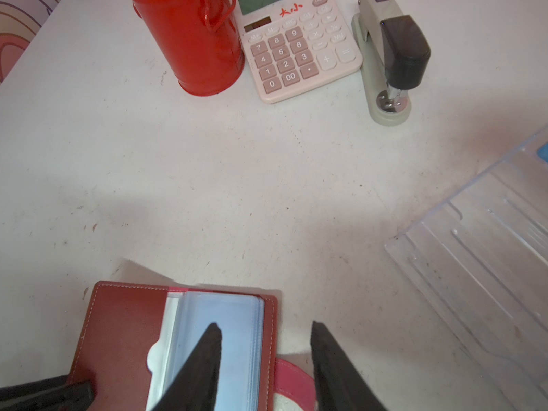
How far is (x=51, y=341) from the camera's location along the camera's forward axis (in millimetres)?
206

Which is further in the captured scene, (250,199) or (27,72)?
(27,72)

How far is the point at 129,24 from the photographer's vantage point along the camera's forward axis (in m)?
0.363

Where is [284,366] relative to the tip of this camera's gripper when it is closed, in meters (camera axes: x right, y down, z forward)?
(0.013, 0.064, 0.081)

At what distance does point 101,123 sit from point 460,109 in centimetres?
41.4

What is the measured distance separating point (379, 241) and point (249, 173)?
136 millimetres

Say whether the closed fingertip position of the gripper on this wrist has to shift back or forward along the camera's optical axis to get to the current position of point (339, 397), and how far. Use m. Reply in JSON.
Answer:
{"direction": "back", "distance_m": 0.031}

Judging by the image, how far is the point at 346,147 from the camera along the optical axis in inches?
9.24

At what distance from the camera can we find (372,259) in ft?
0.643

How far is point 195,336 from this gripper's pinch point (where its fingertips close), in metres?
0.120

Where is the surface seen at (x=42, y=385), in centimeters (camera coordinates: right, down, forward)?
(-17.3, 12.6, 16.3)

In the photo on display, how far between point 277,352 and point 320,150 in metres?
0.175

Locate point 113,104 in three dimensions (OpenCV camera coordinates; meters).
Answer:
(-0.220, -0.129, 0.303)

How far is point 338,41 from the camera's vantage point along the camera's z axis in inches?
10.19

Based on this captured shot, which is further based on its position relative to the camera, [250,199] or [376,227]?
[250,199]

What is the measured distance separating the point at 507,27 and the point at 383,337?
32.6cm

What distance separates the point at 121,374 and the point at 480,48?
0.445 metres

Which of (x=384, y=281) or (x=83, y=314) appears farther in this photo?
(x=83, y=314)

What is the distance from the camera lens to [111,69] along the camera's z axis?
330mm

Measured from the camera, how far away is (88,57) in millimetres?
348

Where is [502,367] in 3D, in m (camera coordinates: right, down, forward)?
(0.152, 0.101, 0.162)

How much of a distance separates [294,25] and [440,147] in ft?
0.664

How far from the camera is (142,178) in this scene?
25.5cm

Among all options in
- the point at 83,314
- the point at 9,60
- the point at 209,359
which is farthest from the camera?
the point at 9,60

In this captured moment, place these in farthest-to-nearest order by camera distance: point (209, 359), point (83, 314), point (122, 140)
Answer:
point (122, 140) > point (83, 314) > point (209, 359)

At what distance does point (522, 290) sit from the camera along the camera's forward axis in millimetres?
176

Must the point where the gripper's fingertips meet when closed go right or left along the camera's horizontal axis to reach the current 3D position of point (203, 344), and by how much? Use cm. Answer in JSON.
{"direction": "left", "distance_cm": 1.8}
